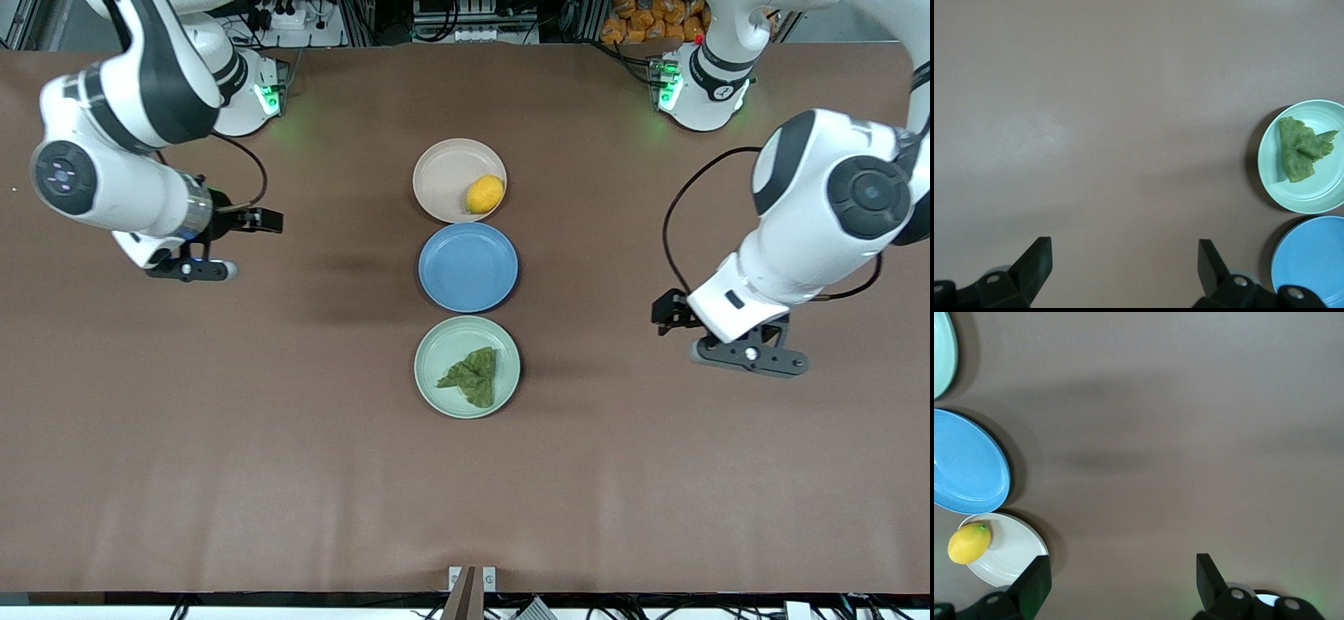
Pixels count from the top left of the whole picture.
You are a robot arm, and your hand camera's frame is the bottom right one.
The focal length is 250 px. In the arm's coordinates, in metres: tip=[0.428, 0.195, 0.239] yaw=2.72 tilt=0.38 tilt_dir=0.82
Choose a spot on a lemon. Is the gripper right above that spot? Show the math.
Lemon: at (969, 543)
Where the gripper would land: (1151, 435)
Offset right in the picture ≈ -0.333 m
Offset up in the picture ≈ -0.203 m
Picture right, in the arm's axes = (cos(yaw), sin(yaw)) = (cos(2.72), sin(2.72)) = (-0.912, 0.409)
Picture up, in the arm's axes = (-sin(yaw), cos(yaw)) = (-0.409, -0.912)
Move = offset right × picture right + offset up × picture up = -0.333 × (-0.912, 0.409) + (-0.203) × (-0.409, -0.912) = (0.387, 0.049) m
Goal = tip + move = (0.428, 0.195) + (0.387, 0.049) = (0.815, 0.244) m
Distance to move = √(0.387² + 0.049²) = 0.390 m
Lined up (within 0.02 m)? 0.390 ≥ 0.02, so no
